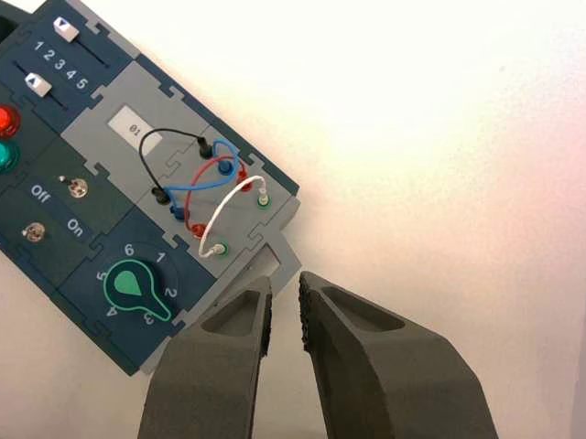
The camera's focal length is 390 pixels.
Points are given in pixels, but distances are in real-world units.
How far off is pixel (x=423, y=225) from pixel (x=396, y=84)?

approximately 164 mm

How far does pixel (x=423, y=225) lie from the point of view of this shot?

approximately 434 mm

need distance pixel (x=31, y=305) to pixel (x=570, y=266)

approximately 580 mm

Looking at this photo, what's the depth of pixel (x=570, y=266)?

approximately 438 mm

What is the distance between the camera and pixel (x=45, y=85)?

approximately 333 mm

